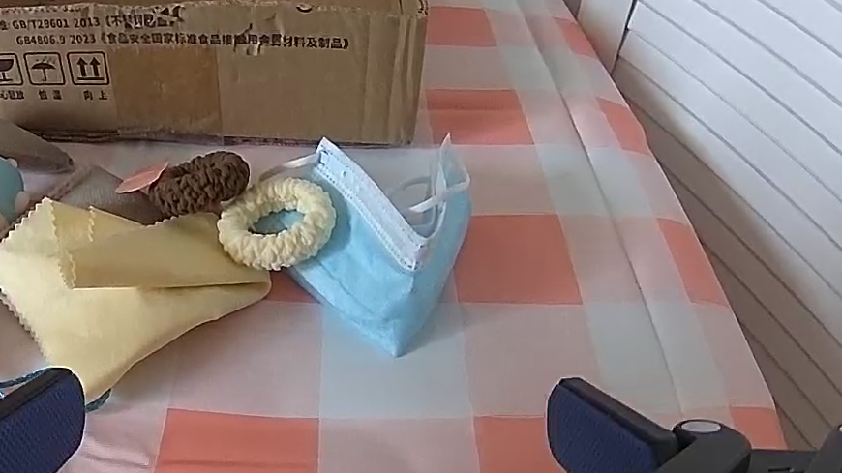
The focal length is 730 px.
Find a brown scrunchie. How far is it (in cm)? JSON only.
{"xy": [203, 179], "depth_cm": 29.7}
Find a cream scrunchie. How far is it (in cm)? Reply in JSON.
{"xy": [276, 222], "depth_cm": 30.4}
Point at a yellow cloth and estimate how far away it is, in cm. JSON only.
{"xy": [131, 285], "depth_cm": 26.2}
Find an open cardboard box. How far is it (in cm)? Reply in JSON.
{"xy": [189, 73], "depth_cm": 34.5}
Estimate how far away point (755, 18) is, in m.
0.38
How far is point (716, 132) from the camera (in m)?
0.44
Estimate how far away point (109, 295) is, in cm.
26.4
